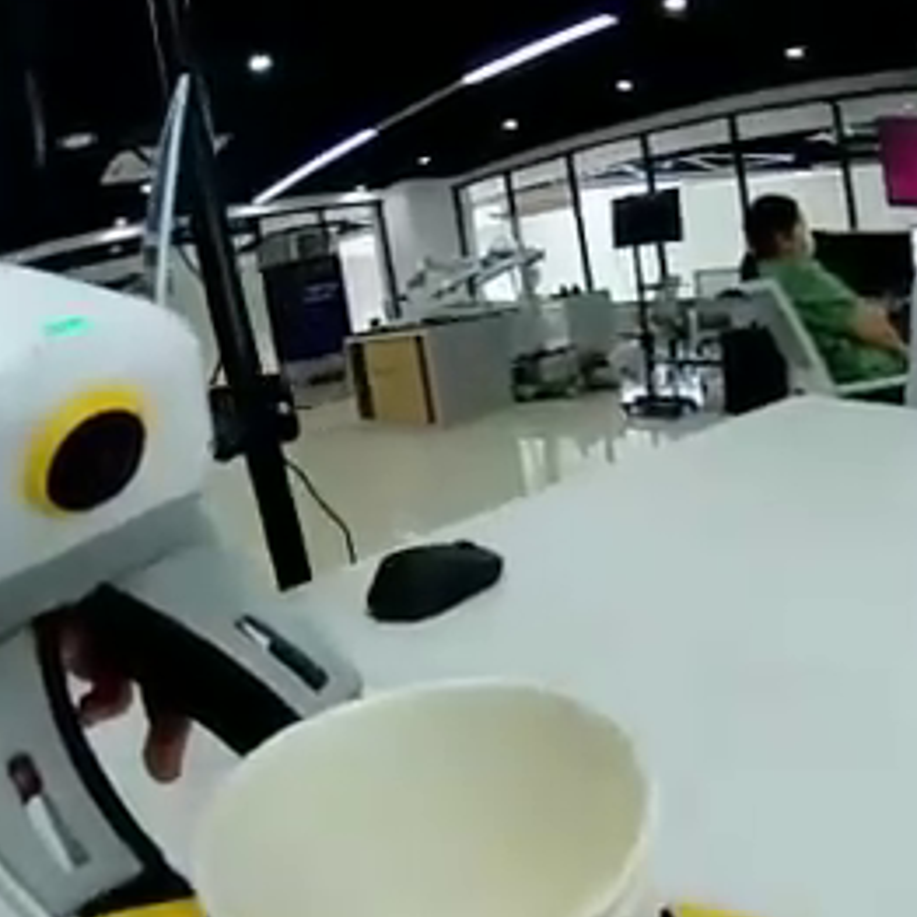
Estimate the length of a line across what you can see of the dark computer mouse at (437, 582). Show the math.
Actual size ≈ 8.5 cm
Edge pixels: (372, 582), (495, 582)
Size in pixels = 495 − 372 = 123 px
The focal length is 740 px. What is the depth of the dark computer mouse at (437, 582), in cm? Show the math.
Distance from the camera = focal length × actual size / size in pixels = 740 × 8.5 / 123 = 51.1 cm
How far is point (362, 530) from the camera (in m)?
3.123
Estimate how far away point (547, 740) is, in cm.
10.9
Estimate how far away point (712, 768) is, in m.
0.294
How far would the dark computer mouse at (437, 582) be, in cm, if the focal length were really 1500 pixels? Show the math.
Distance from the camera = focal length × actual size / size in pixels = 1500 × 8.5 / 123 = 103.7 cm
